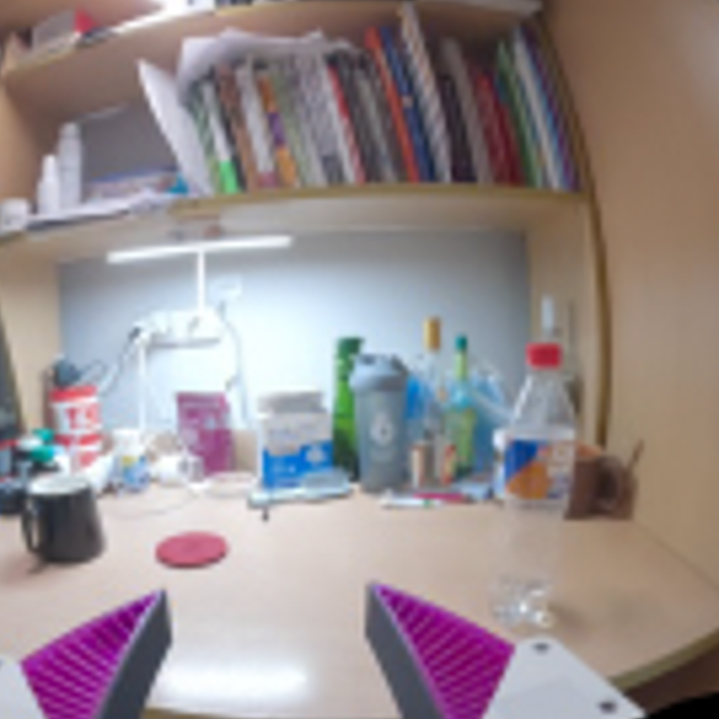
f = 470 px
From where this photo was taken, how far away is the desk at (254, 609) (m)? Round it.

0.41 m

Compare the depth of the surface at (453, 694) and the surface at (287, 464); which is closer to the camera?

the surface at (453, 694)

How far back from the lens is the surface at (254, 99) (m)? Round it.

0.65 m

